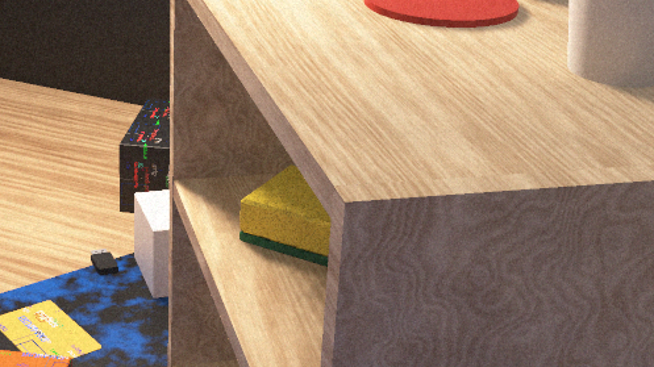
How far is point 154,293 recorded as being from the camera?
92.9 centimetres

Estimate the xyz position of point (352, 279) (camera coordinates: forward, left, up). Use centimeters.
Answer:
(40.9, -0.9, -3.5)

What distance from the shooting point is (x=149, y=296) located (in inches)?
36.79

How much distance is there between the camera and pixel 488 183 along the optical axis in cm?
41.7

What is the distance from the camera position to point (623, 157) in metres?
0.449

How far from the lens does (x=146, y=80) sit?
1.321 meters

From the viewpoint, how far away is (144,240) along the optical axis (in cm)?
94.4

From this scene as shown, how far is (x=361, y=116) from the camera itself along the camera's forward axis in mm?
472

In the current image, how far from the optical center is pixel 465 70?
0.535 metres

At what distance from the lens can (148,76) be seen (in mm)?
1318

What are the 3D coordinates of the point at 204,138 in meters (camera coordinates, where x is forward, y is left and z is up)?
(0.753, 0.082, 0.030)
